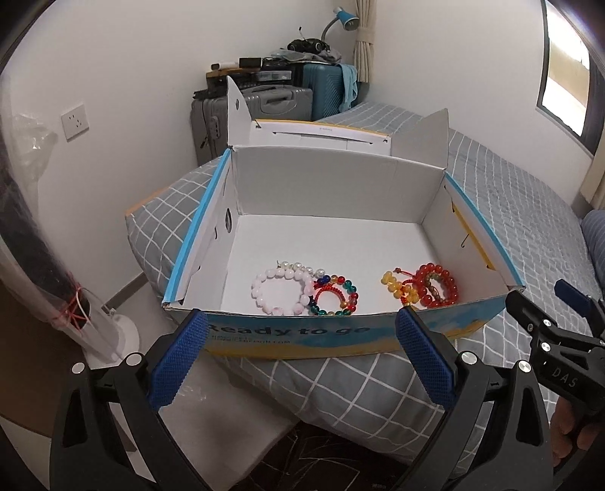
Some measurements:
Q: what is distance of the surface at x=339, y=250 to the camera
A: 33.4cm.
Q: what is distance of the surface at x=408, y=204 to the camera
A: 36.2cm.
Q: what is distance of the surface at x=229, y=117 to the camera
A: 28.0cm.
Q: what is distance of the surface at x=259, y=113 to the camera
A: 67.4cm.
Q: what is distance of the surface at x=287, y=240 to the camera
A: 34.0cm.
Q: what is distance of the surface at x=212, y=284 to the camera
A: 23.0cm.
